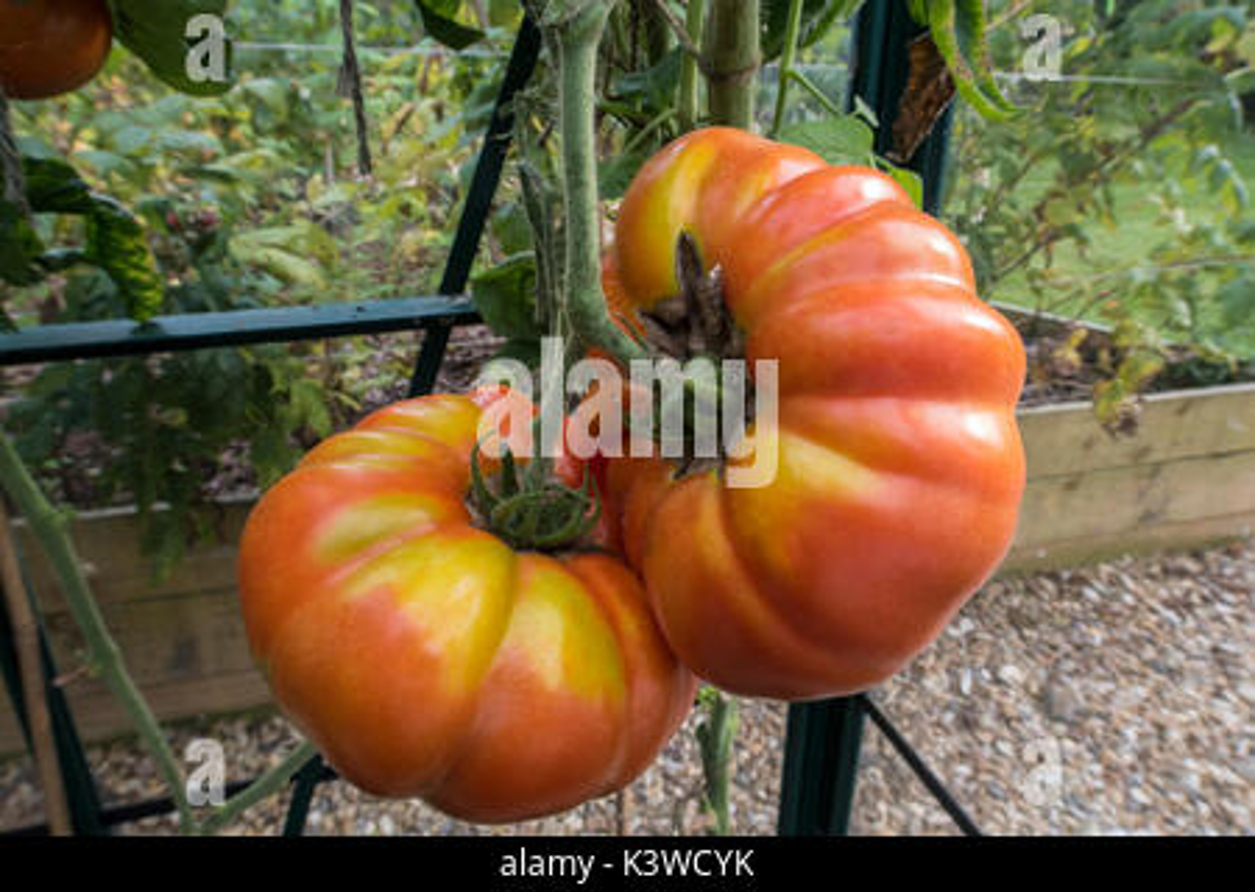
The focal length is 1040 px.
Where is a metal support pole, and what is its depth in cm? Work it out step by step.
Pixel: (478, 202)
Edges: (419, 394), (534, 23)
Apparent size = √((534 − 419)² + (394 − 23)²) = 388 px
Actual size ≈ 14.1 cm
Distance = focal length × actual size ÷ apparent size = 1040 × 14.1 ÷ 388 = 37.8 cm
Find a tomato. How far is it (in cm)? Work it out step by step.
Pixel: (835, 430)
Edges: (796, 151), (846, 692)
Apparent size = √((846 − 796)² + (692 − 151)²) = 543 px
Actual size ≈ 10.5 cm
Distance = focal length × actual size ÷ apparent size = 1040 × 10.5 ÷ 543 = 20.1 cm
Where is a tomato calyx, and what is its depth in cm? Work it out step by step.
Pixel: (695, 347)
Edges: (684, 232), (704, 472)
Apparent size = √((704 − 684)² + (472 − 232)²) = 241 px
Actual size ≈ 5.1 cm
Distance = focal length × actual size ÷ apparent size = 1040 × 5.1 ÷ 241 = 22.0 cm
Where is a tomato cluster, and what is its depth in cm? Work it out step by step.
Pixel: (693, 547)
Edges: (302, 726), (988, 308)
Apparent size = √((988 − 302)² + (726 − 308)²) = 803 px
Actual size ≈ 16.5 cm
Distance = focal length × actual size ÷ apparent size = 1040 × 16.5 ÷ 803 = 21.4 cm
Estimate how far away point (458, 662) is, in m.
0.22
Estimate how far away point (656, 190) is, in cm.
22.9
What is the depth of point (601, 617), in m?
0.23
